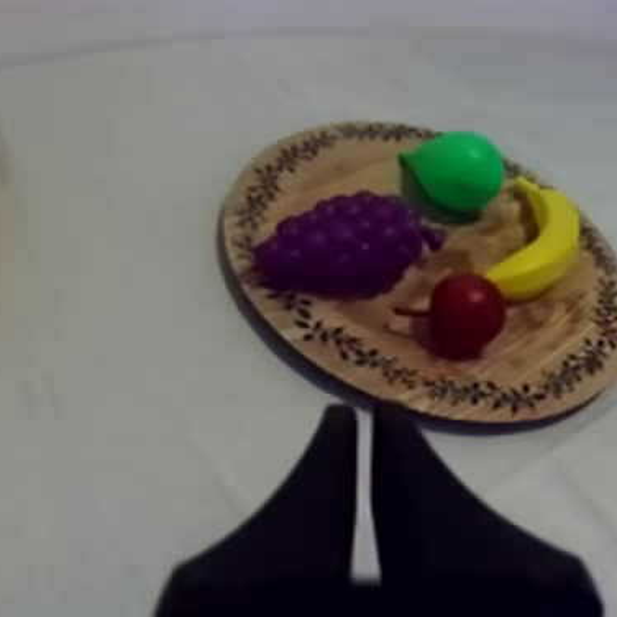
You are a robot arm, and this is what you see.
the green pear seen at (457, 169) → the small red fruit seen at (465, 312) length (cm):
15.2
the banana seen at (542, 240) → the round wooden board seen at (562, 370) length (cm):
10.8
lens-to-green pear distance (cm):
49.4
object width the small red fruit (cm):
4.9
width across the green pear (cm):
7.3
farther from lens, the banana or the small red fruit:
banana
